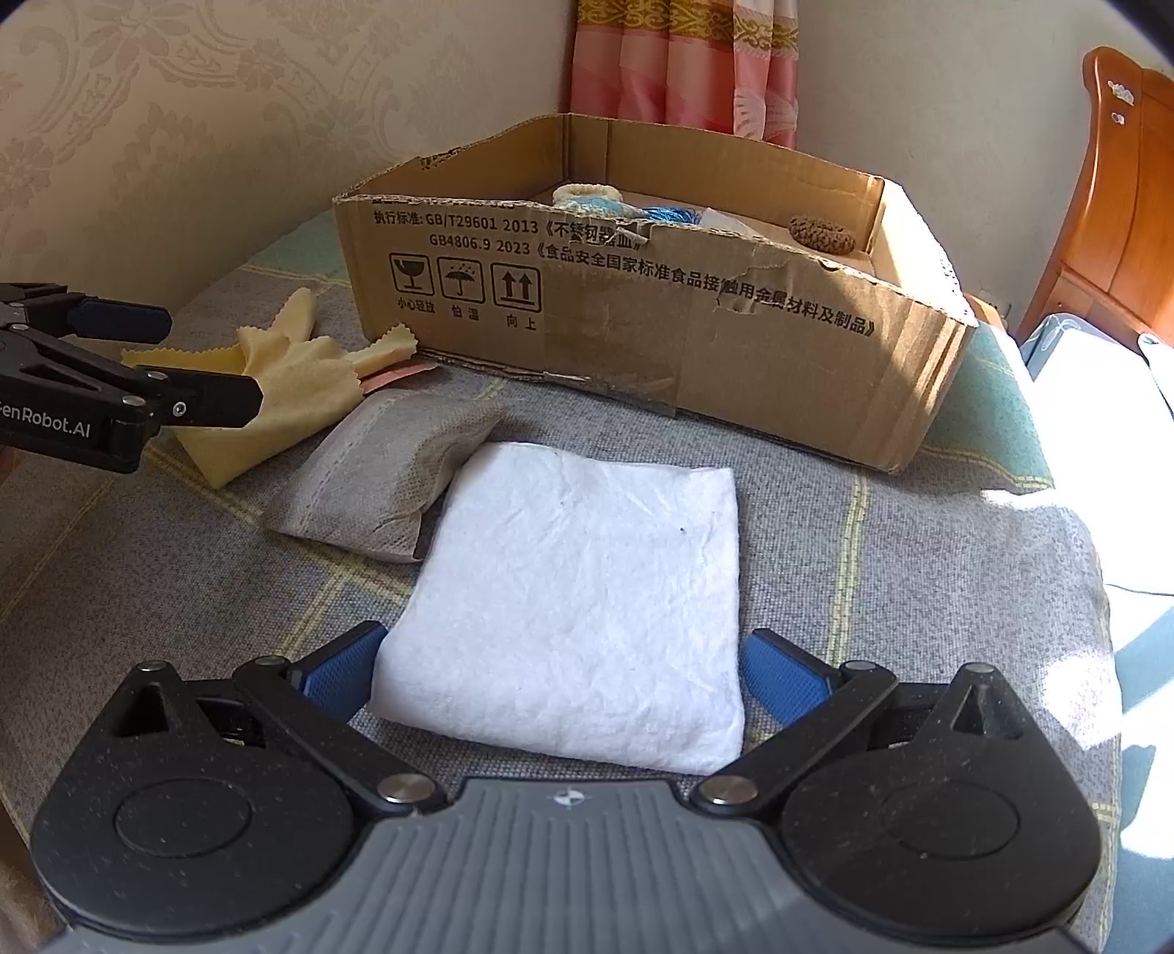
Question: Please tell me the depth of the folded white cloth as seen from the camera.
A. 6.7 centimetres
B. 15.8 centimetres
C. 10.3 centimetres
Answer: B. 15.8 centimetres

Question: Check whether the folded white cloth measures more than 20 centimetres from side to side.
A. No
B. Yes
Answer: A. No

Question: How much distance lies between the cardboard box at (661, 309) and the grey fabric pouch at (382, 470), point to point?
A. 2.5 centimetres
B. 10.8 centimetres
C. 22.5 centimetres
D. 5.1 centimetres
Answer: B. 10.8 centimetres

